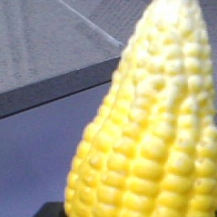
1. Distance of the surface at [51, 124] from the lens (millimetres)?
About 748 millimetres.
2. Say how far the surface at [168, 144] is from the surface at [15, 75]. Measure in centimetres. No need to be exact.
Approximately 60 centimetres.
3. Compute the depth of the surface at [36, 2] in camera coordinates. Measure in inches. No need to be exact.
It's about 36 inches away.
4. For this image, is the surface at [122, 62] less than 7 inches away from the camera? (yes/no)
yes
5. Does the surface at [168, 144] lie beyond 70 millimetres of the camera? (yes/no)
yes
